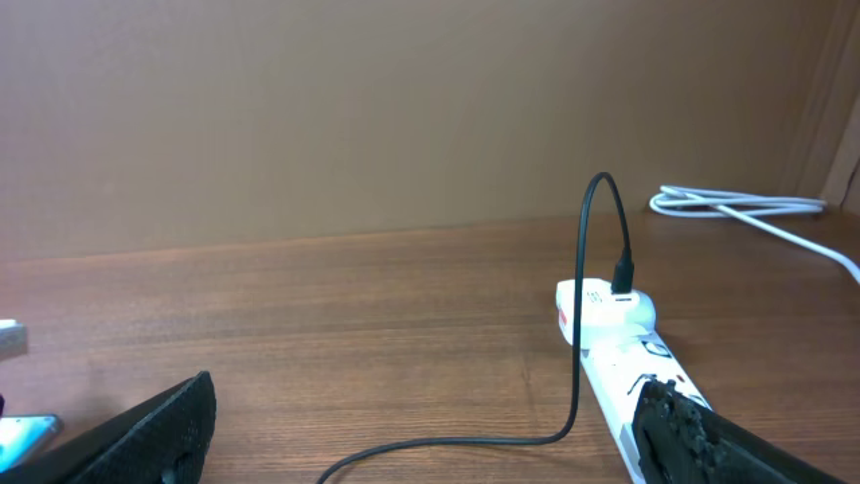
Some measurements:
(1) If you faced the camera, which of your ears, right or left, would be nearer to the white plug at 625,356?
Solution: left
(2) If you cut out the white plug at 625,356 and the phone at 28,430 and pasted them in a row keeping their left-to-right order, which would be leftmost, the phone at 28,430 or the white plug at 625,356?
Solution: the phone
